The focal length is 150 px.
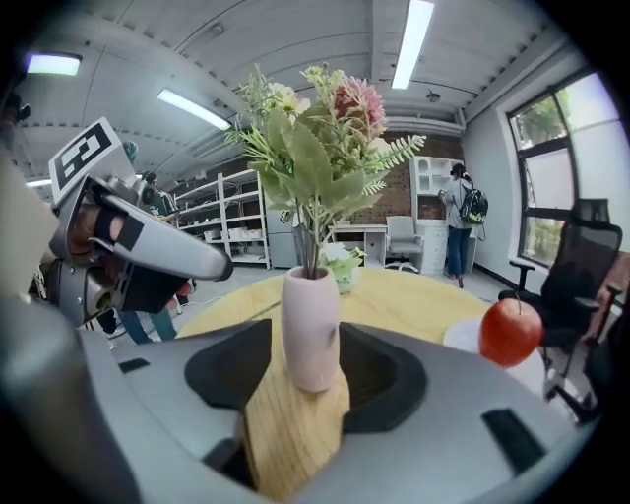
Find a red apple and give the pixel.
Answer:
(512, 332)

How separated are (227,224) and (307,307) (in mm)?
3820

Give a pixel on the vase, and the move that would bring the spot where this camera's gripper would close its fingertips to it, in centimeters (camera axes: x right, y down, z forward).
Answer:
(310, 314), offset (0.8, -1.0, -1.0)

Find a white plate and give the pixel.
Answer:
(464, 341)

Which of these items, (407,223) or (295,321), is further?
(407,223)

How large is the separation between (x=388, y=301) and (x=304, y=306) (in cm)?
26.0

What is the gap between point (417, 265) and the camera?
1991 millimetres

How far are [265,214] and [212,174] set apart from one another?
87.64 inches

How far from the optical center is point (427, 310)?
230 millimetres

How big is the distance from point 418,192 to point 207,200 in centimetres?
462.5

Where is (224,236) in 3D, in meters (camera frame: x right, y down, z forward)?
(-1.741, -0.302, 2.873)

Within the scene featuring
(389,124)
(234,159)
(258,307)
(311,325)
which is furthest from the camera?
(234,159)

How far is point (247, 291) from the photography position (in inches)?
14.77

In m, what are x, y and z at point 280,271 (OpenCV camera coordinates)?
(-0.498, 0.353, 2.580)

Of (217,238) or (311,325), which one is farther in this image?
(217,238)

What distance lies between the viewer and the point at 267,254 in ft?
8.698

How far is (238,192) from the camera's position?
311.7 cm

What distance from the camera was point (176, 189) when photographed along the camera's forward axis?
3423 mm

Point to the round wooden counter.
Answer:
(422, 294)

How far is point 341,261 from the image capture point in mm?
299

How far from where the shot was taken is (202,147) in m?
2.351
